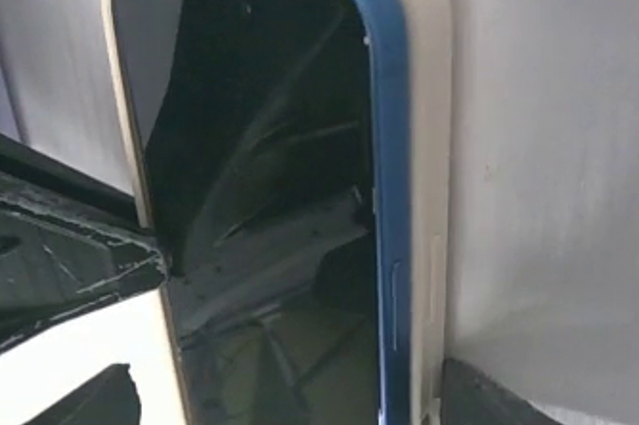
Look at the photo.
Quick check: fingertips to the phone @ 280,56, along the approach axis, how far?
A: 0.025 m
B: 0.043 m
A
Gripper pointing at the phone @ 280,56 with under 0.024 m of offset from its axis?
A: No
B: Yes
A
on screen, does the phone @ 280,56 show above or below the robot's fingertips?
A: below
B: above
B
